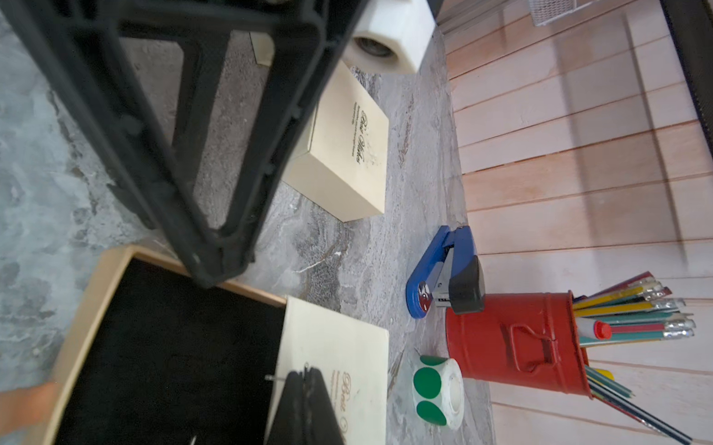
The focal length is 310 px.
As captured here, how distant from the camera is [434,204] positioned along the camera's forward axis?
16.65 inches

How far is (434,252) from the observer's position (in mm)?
366

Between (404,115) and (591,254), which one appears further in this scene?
(591,254)

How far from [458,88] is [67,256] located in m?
0.660

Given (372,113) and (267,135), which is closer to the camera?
(267,135)

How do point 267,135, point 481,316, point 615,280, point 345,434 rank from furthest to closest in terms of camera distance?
point 615,280 > point 481,316 > point 345,434 > point 267,135

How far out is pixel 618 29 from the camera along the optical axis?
51.9 centimetres

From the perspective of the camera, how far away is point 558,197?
1.718 ft

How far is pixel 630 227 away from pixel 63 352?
0.605 meters

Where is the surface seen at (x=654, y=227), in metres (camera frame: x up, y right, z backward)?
(-0.005, 0.380, -0.471)

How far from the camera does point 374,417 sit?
17.2cm

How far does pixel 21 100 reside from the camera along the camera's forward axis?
8.8 centimetres

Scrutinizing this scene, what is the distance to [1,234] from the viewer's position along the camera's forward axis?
0.264 ft

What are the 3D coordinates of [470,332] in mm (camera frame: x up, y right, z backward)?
(-112, 121, -367)

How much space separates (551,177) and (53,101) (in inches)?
23.52

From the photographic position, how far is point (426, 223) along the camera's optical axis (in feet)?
1.262

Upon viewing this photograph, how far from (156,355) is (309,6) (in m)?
0.115

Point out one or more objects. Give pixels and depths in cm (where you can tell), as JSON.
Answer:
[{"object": "stud earring", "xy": [275, 377]}, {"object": "red pot", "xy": [513, 337], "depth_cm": 34.0}, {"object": "drawer", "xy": [83, 337], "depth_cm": 8.4}]
